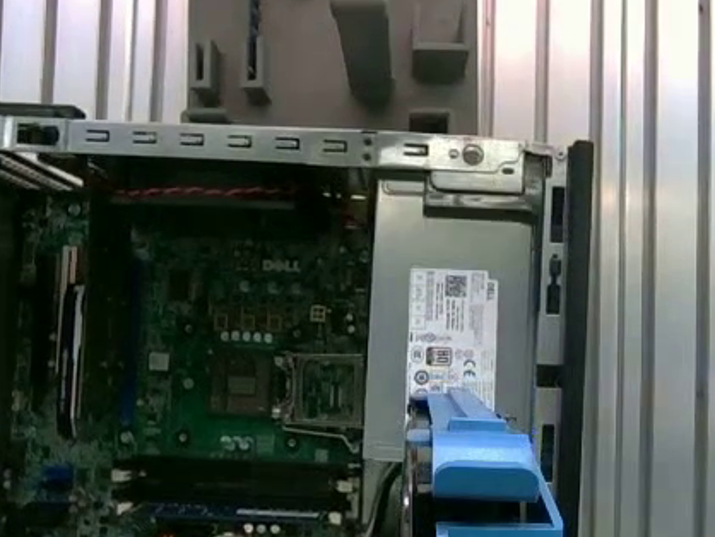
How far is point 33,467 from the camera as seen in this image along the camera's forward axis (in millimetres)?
472

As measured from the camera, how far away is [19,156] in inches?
15.76

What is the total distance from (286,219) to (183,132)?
84mm

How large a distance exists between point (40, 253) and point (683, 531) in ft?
1.616

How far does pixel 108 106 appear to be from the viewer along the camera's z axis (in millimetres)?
522

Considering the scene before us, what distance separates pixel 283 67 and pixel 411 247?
0.236 m

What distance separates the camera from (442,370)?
321 mm

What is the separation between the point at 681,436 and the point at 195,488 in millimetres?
342

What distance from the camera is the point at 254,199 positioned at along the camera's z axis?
1.105 ft

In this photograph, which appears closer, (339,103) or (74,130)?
(74,130)

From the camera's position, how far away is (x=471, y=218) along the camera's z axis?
0.328 m

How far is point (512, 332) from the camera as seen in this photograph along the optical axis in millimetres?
320

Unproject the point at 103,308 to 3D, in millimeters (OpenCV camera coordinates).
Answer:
(-155, 25, 430)

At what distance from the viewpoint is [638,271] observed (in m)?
0.476

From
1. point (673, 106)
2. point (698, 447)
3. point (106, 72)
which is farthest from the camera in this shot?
point (106, 72)

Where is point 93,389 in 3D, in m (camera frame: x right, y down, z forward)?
(-0.159, 0.073, 0.418)

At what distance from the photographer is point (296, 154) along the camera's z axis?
326 mm

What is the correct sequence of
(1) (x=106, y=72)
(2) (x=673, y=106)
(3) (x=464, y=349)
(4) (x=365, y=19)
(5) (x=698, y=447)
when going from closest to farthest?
1. (3) (x=464, y=349)
2. (4) (x=365, y=19)
3. (5) (x=698, y=447)
4. (2) (x=673, y=106)
5. (1) (x=106, y=72)

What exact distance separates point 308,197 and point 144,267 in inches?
7.06

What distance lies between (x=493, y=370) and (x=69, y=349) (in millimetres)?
250

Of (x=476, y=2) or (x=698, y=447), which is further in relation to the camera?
(x=476, y=2)

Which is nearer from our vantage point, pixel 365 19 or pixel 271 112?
pixel 365 19

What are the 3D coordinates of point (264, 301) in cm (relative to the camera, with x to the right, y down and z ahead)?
(-6.3, 2.4, 47.3)
